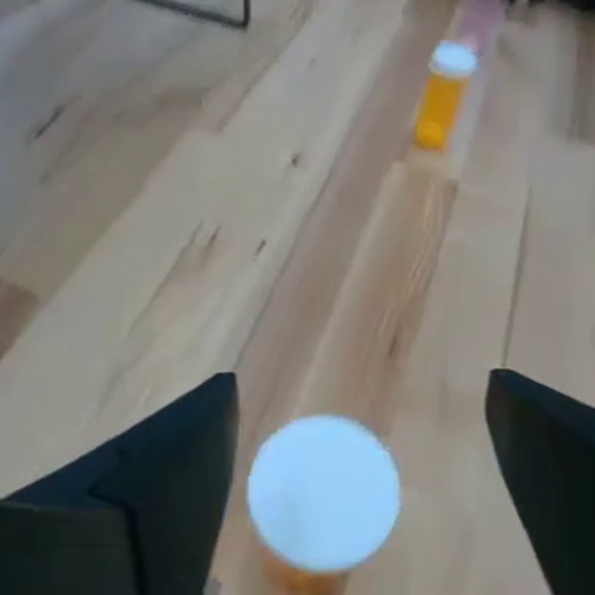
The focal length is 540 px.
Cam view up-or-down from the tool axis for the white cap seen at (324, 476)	down
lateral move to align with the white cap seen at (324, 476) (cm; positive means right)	-0.7
